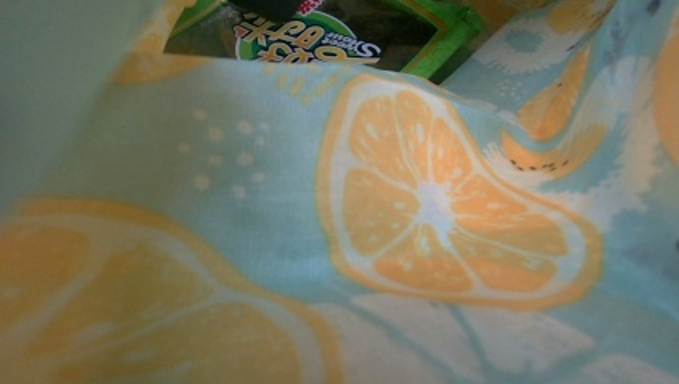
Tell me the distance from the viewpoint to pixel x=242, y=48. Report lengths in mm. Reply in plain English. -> The estimated depth of pixel x=242, y=48 from the camera is 136mm.
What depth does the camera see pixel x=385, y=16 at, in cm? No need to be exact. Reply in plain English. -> The z-distance from the camera to pixel x=385, y=16 is 16cm.
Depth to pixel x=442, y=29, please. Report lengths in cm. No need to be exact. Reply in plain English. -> Pixel x=442, y=29 has a depth from the camera of 16cm.
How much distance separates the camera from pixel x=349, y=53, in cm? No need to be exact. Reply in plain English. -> Pixel x=349, y=53 lies at roughly 14cm from the camera.
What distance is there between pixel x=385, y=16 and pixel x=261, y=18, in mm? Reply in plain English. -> Pixel x=385, y=16 and pixel x=261, y=18 sit about 55mm from each other.
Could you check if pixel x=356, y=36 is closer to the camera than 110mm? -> no
